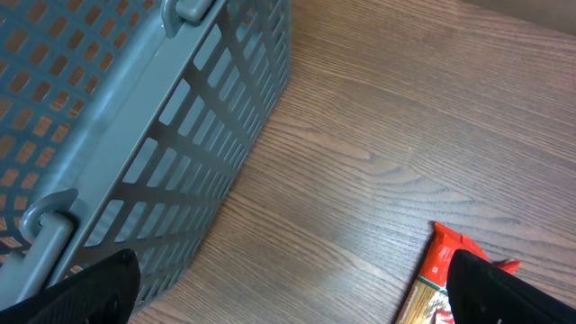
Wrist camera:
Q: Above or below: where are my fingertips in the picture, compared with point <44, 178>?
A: below
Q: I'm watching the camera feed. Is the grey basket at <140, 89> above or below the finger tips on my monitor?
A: above
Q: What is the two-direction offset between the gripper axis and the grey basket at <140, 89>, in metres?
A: 0.070 metres left; 0.043 metres up
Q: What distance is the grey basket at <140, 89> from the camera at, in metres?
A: 0.138 metres
